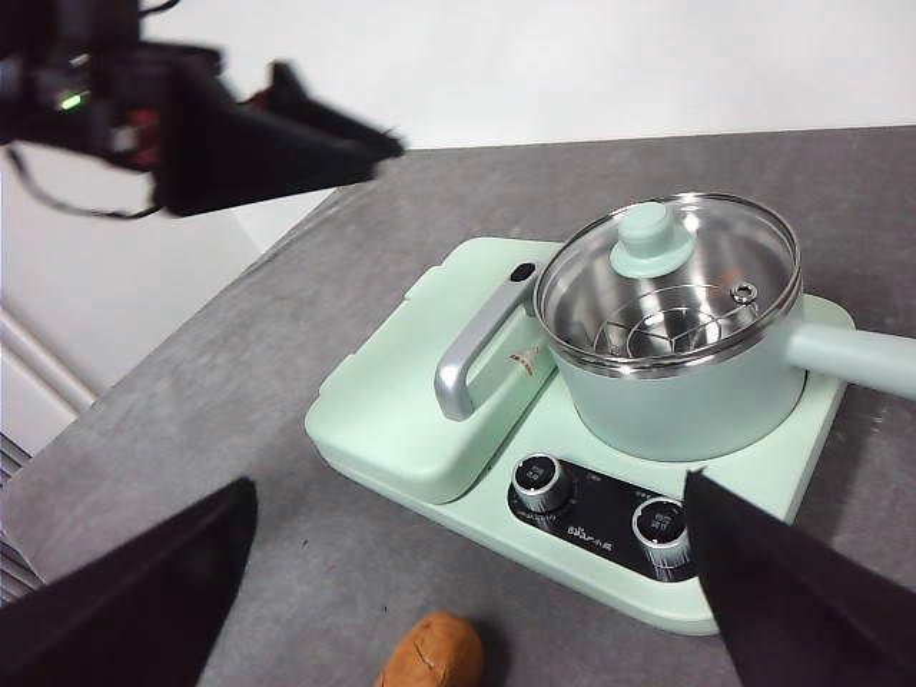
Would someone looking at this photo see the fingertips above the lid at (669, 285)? no
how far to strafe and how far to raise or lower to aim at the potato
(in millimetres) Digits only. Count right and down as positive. -18, 237
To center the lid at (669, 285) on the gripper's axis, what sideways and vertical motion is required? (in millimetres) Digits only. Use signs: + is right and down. 118, 36
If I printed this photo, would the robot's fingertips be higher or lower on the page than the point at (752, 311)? lower
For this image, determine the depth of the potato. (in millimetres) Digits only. 380
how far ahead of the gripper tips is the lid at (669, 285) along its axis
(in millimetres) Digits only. 266
